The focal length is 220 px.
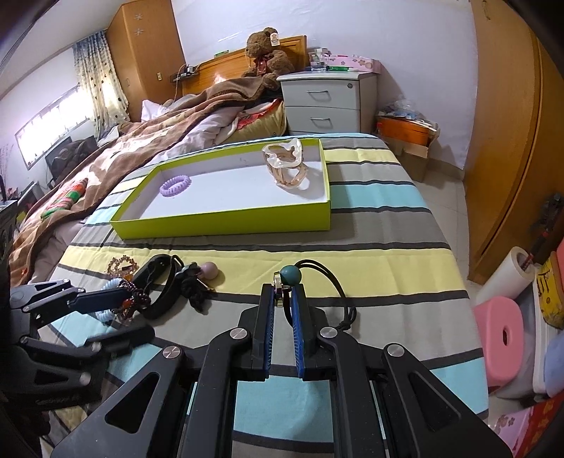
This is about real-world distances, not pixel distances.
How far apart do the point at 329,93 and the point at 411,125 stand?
1.525 ft

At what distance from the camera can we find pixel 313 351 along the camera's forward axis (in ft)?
0.239

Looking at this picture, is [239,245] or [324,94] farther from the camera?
[324,94]

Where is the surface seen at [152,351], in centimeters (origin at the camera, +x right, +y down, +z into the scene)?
(-10.4, 9.3, 13.6)

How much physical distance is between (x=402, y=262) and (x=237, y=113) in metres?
1.010

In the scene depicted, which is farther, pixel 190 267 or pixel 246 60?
pixel 246 60

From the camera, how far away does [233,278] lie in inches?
6.98

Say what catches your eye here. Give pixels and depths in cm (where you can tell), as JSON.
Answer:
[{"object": "grey two-drawer nightstand", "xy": [326, 102], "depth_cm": 82.8}, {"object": "striped bedspread", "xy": [370, 247], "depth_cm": 17.6}, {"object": "curtained window", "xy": [95, 81]}, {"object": "teddy bear", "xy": [266, 53], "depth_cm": 90.5}, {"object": "rumpled brown blanket", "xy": [148, 141], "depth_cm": 88.5}, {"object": "wooden headboard", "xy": [226, 72], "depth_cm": 138.4}]

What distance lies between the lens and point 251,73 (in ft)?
3.338

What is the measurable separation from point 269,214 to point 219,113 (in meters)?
0.852

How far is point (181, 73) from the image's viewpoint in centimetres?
149.6

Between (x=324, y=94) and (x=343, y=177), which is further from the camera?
(x=324, y=94)

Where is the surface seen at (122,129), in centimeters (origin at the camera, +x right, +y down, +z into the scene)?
(-149.8, -101.7, 146.2)

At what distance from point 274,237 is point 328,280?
6.7 centimetres

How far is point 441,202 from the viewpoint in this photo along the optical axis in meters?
0.893

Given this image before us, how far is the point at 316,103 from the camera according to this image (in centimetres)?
85.4

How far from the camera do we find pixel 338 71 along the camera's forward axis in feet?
2.746

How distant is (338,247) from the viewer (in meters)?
0.182
